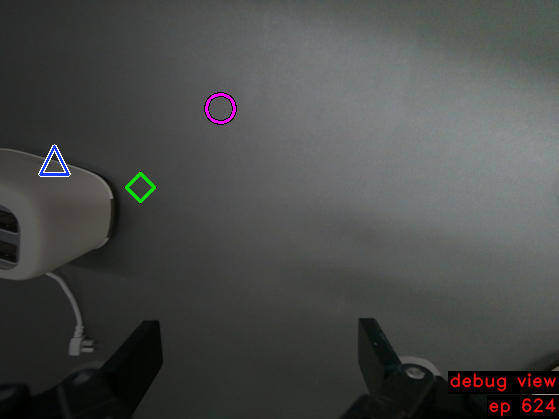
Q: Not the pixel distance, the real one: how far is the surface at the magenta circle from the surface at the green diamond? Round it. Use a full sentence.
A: The distance separating the surface at the magenta circle and the surface at the green diamond is roughly 19cm.
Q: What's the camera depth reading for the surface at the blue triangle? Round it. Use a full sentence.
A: The photo places the surface at the blue triangle at a depth of 54cm.
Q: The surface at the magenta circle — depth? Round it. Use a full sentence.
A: The depth of the surface at the magenta circle is 51cm.
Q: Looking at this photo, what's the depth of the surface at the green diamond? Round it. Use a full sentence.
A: The distance from the camera to the surface at the green diamond is 55cm.
